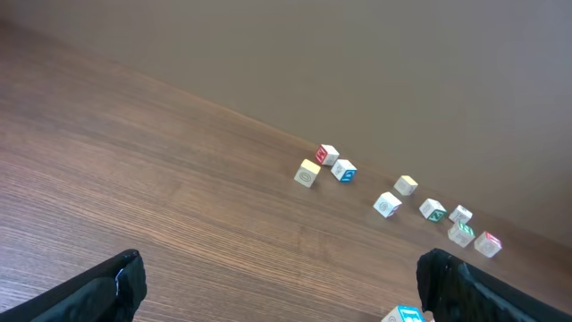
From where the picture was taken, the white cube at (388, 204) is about 50 centimetres away.
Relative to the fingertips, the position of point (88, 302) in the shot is lower.
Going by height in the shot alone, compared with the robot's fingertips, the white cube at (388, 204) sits higher.
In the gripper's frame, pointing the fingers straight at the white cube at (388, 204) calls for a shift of 17 centimetres to the right and 21 centimetres down.
